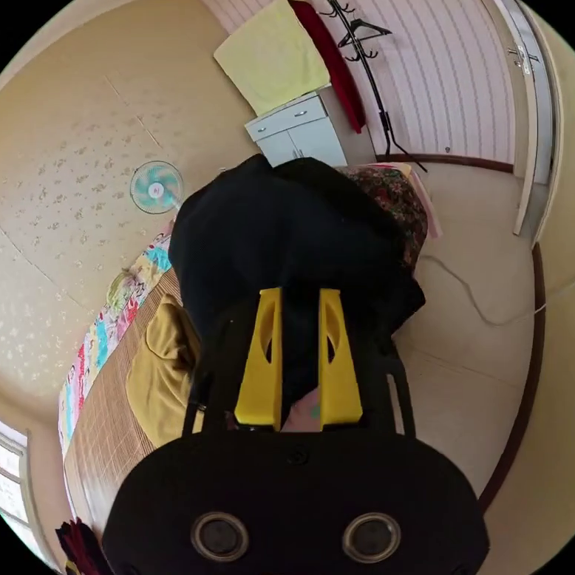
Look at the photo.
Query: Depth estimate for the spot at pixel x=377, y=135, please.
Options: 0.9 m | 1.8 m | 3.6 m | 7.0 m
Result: 1.8 m
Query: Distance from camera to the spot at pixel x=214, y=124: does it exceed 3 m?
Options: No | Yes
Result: No
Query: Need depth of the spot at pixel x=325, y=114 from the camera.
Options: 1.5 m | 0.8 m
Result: 1.5 m
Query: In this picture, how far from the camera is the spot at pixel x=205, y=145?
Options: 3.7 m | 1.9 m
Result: 1.9 m
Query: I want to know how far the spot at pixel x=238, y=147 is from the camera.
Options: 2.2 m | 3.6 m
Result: 2.2 m
